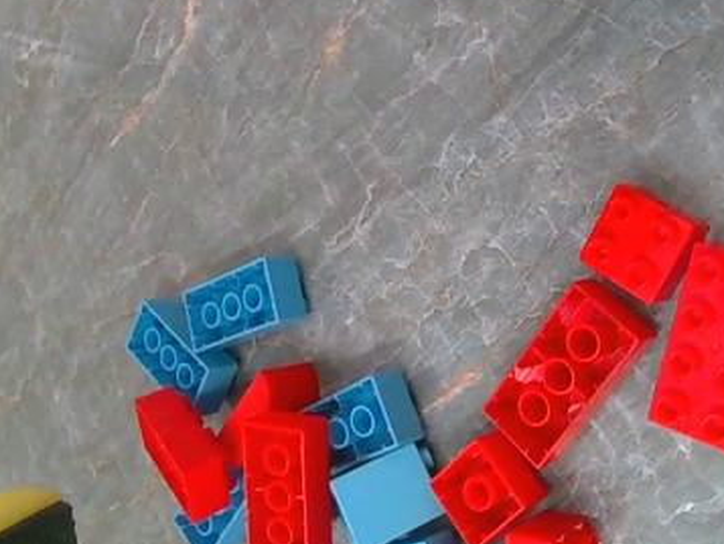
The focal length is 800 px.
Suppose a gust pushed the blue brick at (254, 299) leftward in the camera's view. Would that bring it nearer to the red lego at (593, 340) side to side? no
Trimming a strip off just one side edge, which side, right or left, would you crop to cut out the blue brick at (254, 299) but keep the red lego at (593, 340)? left
